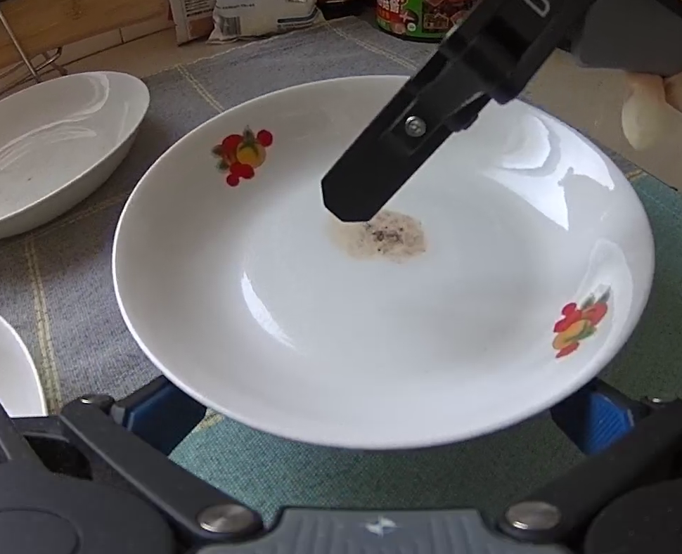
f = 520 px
How far does the spot at pixel column 106, row 282 lie from the point of view of this shot?
=> 23.7 centimeters.
Say the depth of the spot at pixel column 287, row 45.
=> 42.3 centimeters.
what is the distance from camera to the spot at pixel column 296, row 38 minus the distance to the spot at pixel column 609, row 518
=> 37.5 centimeters.
What is the depth value of the spot at pixel column 580, row 86?
=> 35.9 centimeters.
How far into the scene is the spot at pixel column 120, row 55, counting from the camera?
=> 45.4 centimeters.
